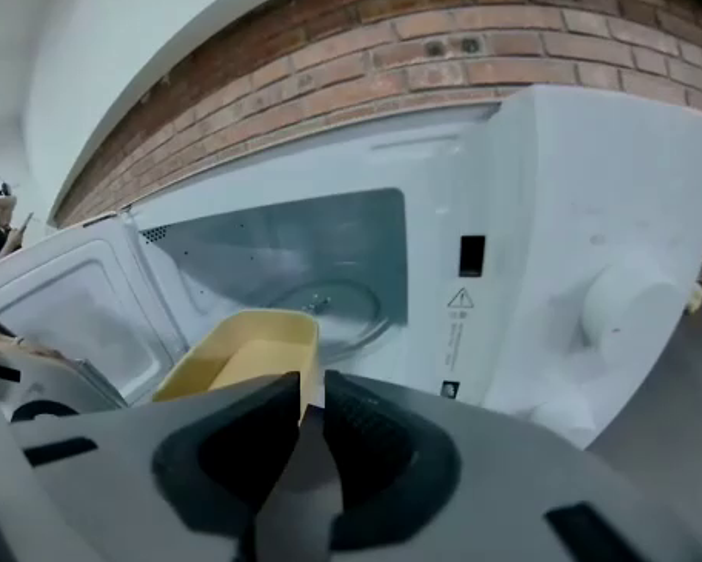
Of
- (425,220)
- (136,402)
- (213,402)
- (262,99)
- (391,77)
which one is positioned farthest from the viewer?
(262,99)

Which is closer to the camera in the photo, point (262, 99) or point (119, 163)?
point (262, 99)

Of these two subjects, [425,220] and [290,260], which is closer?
[425,220]

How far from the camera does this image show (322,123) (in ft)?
1.48

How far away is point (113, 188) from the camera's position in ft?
2.53

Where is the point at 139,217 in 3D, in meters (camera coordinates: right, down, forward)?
(-0.222, -0.064, 0.178)

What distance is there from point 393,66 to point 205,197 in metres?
0.47

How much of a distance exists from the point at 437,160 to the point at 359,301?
0.26 meters

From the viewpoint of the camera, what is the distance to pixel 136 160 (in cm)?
64.1

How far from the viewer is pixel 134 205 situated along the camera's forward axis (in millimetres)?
171

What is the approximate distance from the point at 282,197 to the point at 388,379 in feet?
0.62

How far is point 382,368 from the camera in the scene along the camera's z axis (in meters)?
0.23

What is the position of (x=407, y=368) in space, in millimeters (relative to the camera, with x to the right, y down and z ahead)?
(41, 62, 164)

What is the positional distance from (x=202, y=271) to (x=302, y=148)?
0.29 meters

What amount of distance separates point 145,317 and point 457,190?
1.079ft

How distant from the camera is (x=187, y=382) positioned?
13.3 centimetres

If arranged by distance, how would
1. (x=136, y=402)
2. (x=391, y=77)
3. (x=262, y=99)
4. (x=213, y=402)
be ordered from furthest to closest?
(x=262, y=99) → (x=391, y=77) → (x=136, y=402) → (x=213, y=402)

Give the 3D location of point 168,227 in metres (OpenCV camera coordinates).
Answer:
(-0.220, -0.063, 0.224)

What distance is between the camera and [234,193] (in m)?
0.13

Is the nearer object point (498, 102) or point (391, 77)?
point (498, 102)

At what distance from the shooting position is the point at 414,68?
35.1 centimetres

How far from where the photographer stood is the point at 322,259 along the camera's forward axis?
445 mm

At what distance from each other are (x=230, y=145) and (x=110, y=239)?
503mm
